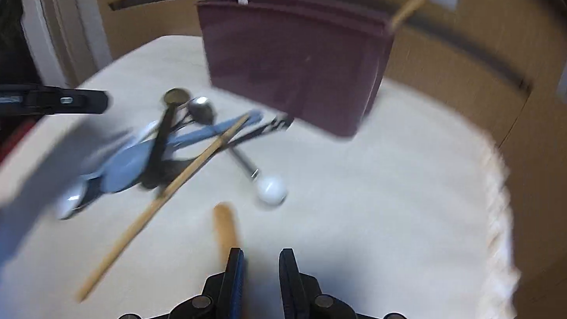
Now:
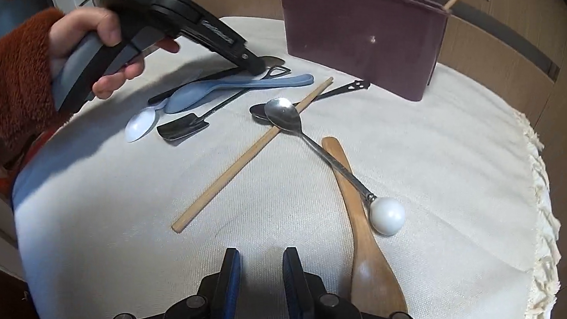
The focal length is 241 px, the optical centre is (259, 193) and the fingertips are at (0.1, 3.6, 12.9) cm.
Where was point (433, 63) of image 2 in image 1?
[371, 91]
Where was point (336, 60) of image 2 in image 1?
[261, 92]
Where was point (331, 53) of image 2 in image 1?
[255, 84]
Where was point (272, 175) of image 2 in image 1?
[159, 253]
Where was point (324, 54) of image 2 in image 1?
[248, 86]
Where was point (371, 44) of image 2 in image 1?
[300, 73]
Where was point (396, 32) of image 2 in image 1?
[328, 60]
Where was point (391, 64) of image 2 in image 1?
[321, 94]
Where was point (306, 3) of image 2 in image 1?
[228, 30]
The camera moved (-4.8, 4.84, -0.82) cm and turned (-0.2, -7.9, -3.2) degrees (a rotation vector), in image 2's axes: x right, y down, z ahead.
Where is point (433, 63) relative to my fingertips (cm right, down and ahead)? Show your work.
Match in image 1: (371, 91)
Lens distortion: too large to triangulate
Depth by eye ≈ 15.7 cm
Right of the camera ≈ 16.4 cm
Down from the camera ≈ -12.3 cm
From the fingertips = (right, down, depth) − fingertips = (16.4, -12.3, 15.7) − (0.1, 3.6, 12.9) = (16.3, -15.9, 2.8) cm
Between the fingers? no
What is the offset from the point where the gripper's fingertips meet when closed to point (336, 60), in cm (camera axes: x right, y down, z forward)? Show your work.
Match in image 1: (261, 92)
Lens distortion: too large to triangulate
Depth by eye ≈ 22.7 cm
Right of the camera ≈ 8.5 cm
Down from the camera ≈ -14.7 cm
From the fingertips = (right, down, depth) − fingertips = (8.5, -14.7, 22.7) − (0.1, 3.6, 12.9) = (8.4, -18.3, 9.8) cm
Between the fingers? no
